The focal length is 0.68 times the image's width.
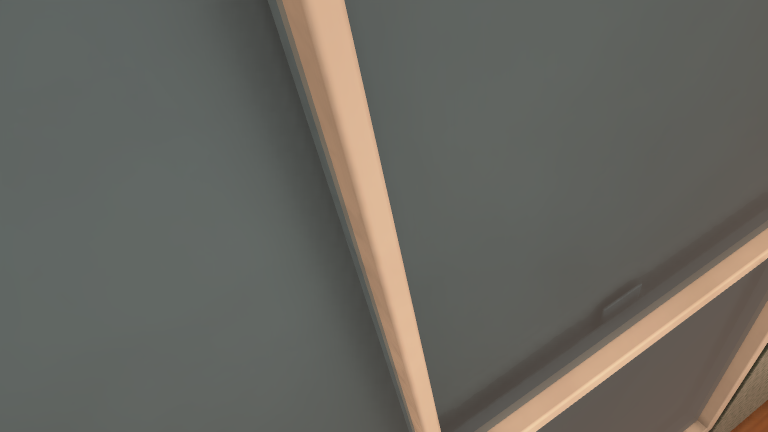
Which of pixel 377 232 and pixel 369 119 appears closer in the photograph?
pixel 369 119

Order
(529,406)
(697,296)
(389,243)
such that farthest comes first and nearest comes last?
(697,296), (529,406), (389,243)

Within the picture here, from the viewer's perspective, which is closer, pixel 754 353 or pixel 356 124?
pixel 356 124

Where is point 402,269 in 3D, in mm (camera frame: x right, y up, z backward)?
(13, -37, -368)

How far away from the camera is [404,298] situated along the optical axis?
15.26 inches

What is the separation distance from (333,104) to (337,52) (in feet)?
0.089

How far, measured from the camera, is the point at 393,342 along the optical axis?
44.0cm

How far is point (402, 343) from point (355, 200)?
157mm

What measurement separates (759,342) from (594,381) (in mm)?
805

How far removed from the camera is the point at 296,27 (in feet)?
0.824

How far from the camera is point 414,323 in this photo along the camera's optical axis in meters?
0.415

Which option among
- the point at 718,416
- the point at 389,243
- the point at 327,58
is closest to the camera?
the point at 327,58

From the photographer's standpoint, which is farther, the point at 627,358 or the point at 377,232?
the point at 627,358

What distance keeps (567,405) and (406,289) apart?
485 mm

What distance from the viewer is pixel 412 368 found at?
17.83 inches

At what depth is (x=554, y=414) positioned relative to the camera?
73.8 cm

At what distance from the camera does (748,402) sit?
68.51 inches

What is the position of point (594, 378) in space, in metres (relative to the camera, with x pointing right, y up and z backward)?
(0.297, -0.230, -0.751)

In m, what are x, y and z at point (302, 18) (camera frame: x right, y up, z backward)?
(-0.036, 0.088, -0.237)

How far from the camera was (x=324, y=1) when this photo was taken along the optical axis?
0.752ft

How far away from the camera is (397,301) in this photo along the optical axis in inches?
15.16

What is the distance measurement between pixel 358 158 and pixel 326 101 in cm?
3.7
